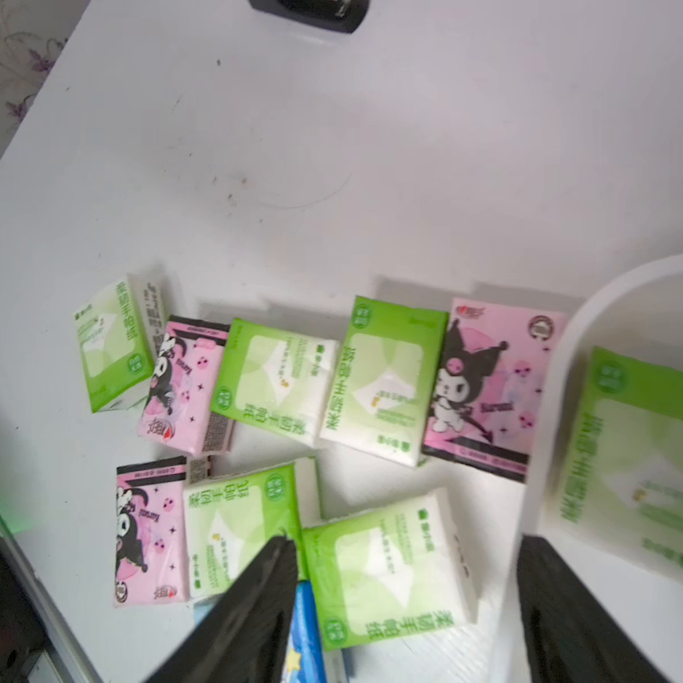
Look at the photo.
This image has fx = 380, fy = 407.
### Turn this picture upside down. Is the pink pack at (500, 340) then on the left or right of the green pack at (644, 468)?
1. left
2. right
2. right

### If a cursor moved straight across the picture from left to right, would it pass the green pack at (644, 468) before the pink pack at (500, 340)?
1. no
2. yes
1. no

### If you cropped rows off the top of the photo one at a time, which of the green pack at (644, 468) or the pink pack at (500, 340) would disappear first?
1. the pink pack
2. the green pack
1. the pink pack

